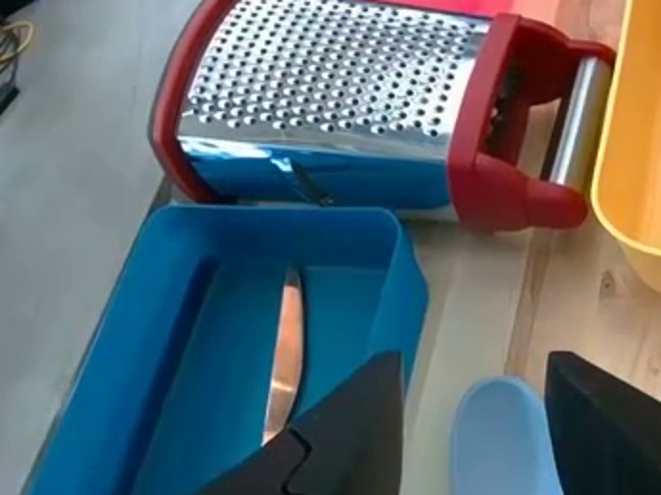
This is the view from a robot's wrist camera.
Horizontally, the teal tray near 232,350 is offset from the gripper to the left.
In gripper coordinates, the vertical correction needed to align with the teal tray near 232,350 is 0.135 m down.
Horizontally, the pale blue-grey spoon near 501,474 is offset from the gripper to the right.
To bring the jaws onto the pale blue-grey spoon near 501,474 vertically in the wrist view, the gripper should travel 0.144 m down.
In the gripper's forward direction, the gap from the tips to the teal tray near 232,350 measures 0.271 m.
